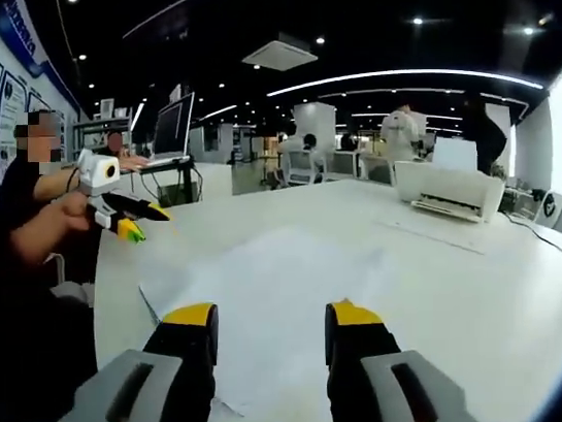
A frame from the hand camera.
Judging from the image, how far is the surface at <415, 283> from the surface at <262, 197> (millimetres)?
My estimate is 560 mm.

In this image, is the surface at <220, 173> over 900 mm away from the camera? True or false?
True

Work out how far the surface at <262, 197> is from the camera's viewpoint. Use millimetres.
729 mm, roughly.

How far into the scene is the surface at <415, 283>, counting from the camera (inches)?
Maybe 9.8 in.

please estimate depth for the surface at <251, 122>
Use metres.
That's 5.157 m.

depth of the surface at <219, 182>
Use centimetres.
Approximately 209.1 cm.

